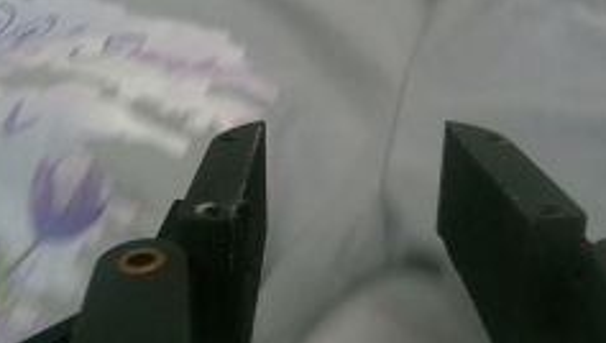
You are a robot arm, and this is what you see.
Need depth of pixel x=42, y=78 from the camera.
23.4 centimetres.

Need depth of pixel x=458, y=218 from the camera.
10.0 centimetres.

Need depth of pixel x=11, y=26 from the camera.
28.6 centimetres.

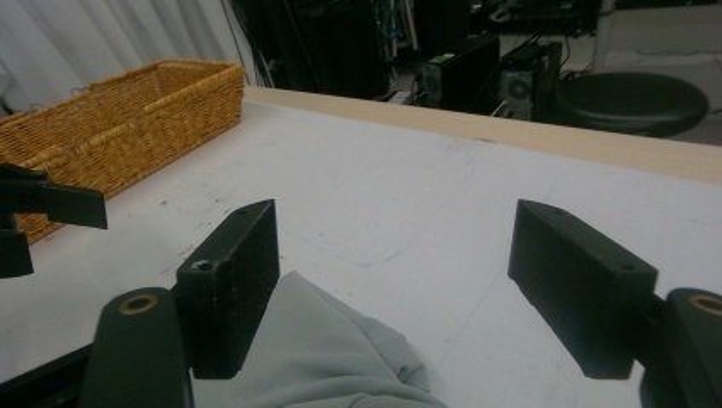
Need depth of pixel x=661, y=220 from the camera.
25.9 centimetres.

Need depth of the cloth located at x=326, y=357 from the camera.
19.6 centimetres.

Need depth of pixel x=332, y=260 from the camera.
29.8 centimetres.

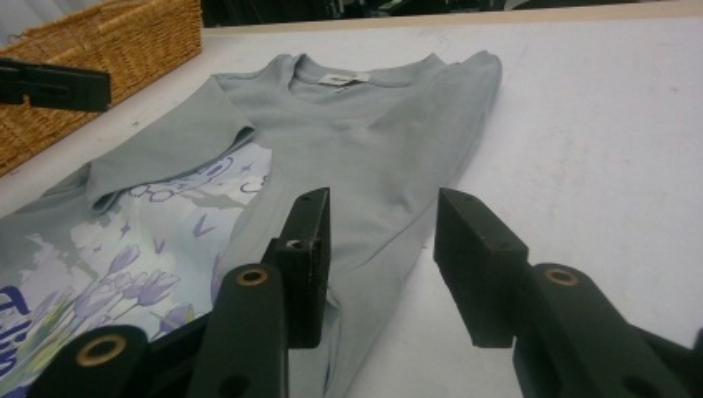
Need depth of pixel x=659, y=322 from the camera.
13.3 centimetres.

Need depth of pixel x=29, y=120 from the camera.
39.4 centimetres.

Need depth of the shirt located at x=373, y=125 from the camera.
26.3 centimetres.

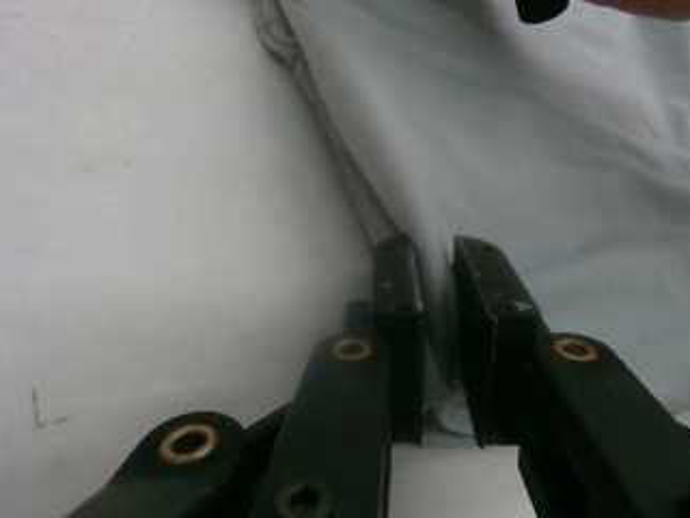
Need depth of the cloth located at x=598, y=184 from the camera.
18.2 centimetres.

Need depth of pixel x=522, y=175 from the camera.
16.6 centimetres.

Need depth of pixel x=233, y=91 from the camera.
14.3 centimetres.

